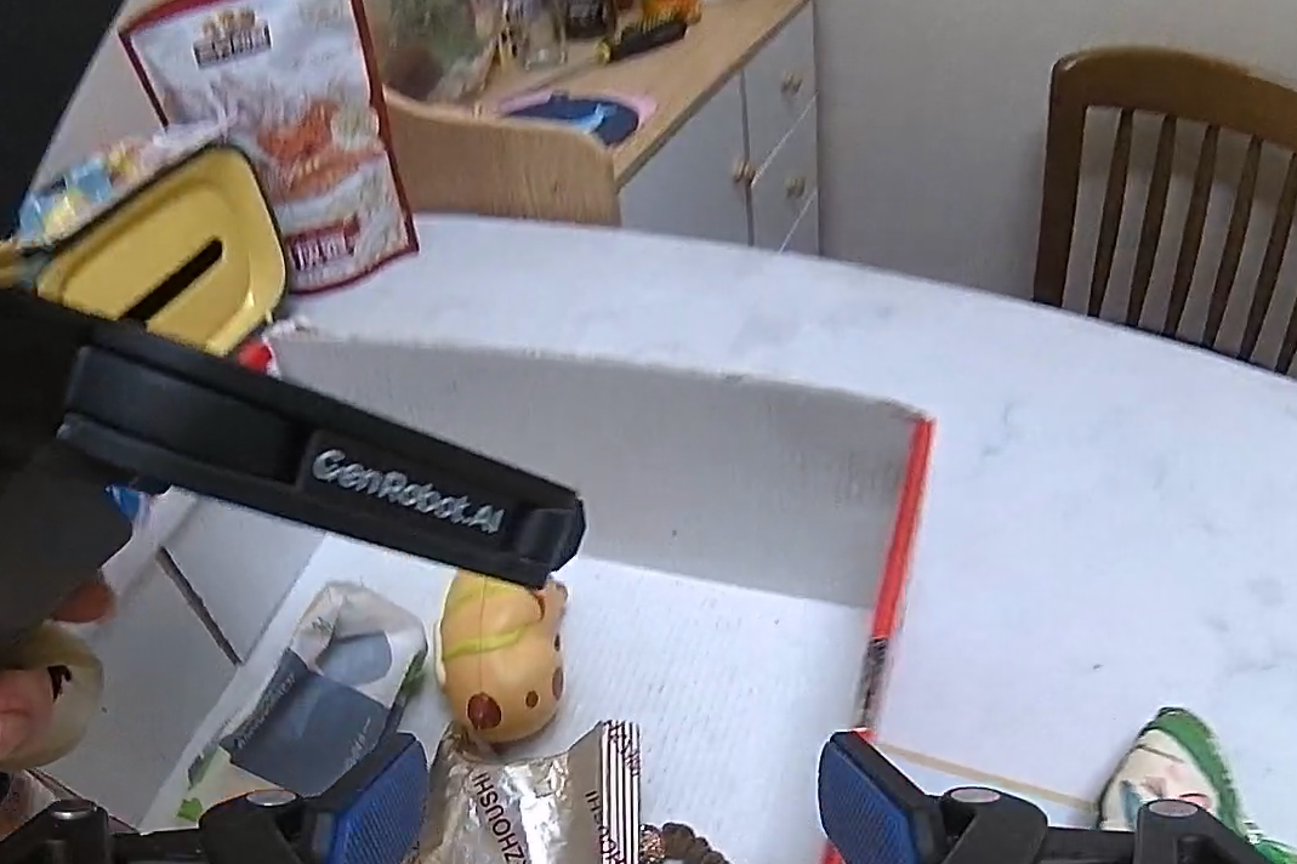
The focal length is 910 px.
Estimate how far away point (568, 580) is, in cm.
39.4
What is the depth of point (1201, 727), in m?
0.268
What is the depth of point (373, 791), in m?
0.108
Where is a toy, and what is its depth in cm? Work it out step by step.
Pixel: (501, 669)
Edges: (438, 657), (560, 659)
Size in the image = √((560 − 438)² + (659 − 657)²) = 122 px
Real size ≈ 4.5 cm
Depth = focal length × real size ÷ size in the image = 910 × 4.5 ÷ 122 = 33.6 cm
